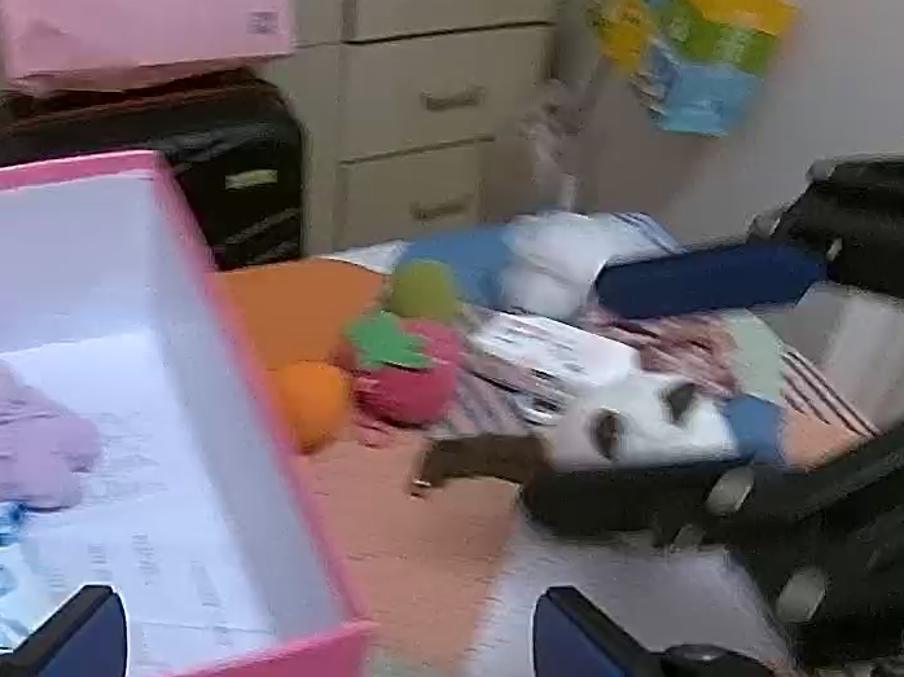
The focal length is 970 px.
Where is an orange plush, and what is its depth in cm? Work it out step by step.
Location: (310, 403)
Endpoints: (301, 359), (329, 444)
Size in the image = √((329 - 301)² + (444 - 359)²) = 89 px
True size ≈ 4.1 cm
Depth = focal length · true size / size in the image = 970 · 4.1 / 89 = 44.7 cm
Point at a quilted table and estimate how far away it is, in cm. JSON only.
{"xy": [439, 565], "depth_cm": 40.7}
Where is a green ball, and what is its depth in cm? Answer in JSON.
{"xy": [420, 286], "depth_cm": 51.1}
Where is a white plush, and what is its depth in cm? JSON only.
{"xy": [646, 409], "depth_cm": 38.5}
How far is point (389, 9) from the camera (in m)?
1.24
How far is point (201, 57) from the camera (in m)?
0.99
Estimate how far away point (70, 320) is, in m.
0.48
